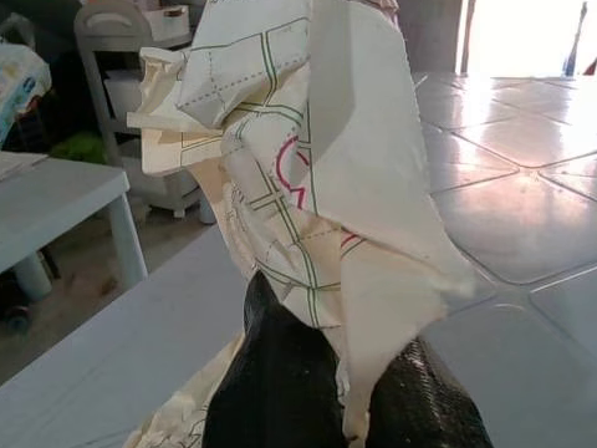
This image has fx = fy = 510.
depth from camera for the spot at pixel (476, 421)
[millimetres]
Around 63 mm.
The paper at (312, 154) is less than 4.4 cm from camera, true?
No.
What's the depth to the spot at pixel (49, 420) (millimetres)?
The camera is 169 mm from the spot at pixel (49, 420).
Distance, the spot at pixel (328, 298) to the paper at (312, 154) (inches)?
Straight line: 0.8 in.
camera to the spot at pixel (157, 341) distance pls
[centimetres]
Looks like 20.4 cm.
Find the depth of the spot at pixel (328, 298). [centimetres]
Estimated at 6.5 cm.
